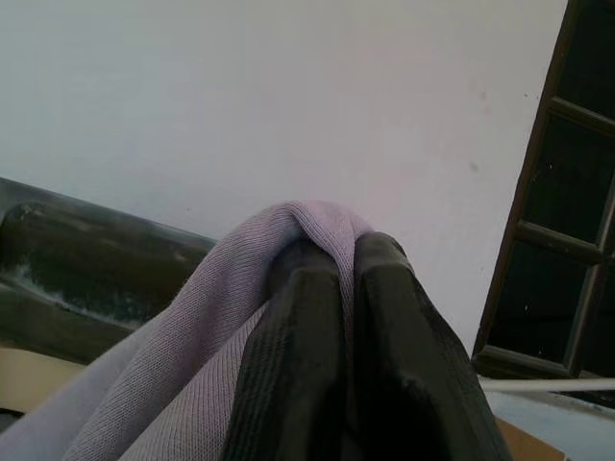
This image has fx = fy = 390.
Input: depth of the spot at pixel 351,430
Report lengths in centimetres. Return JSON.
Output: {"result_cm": 7.0}
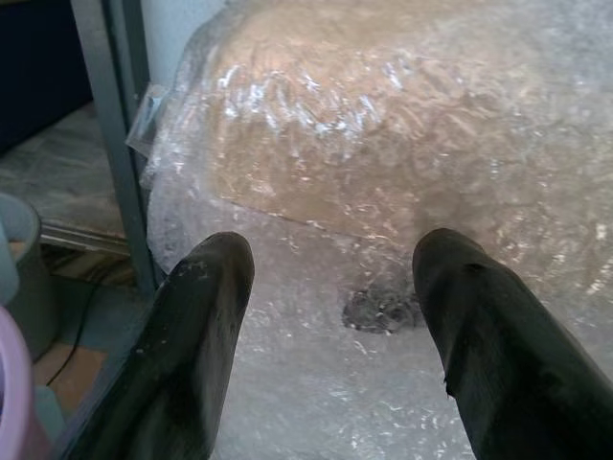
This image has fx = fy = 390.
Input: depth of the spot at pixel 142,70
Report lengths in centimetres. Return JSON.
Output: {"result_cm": 65.1}
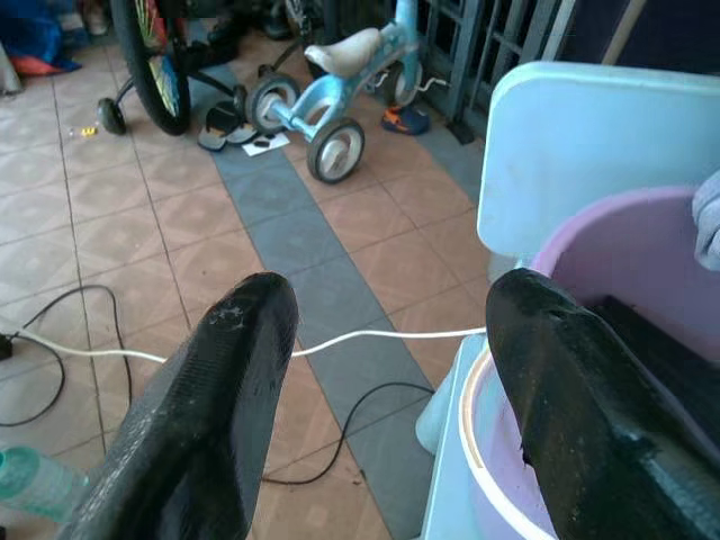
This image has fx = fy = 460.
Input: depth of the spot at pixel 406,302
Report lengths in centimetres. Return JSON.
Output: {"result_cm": 101.9}
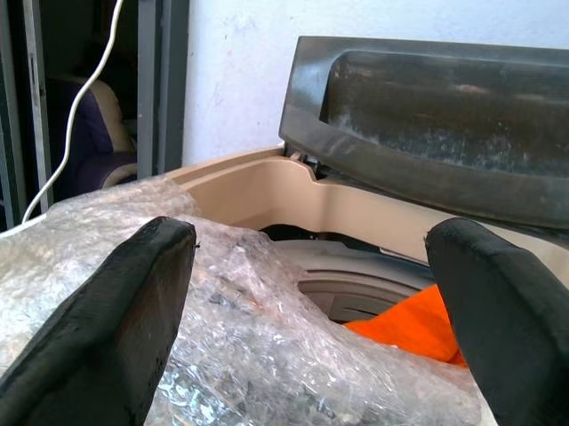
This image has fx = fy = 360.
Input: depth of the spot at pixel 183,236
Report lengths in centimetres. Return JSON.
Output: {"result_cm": 9.0}
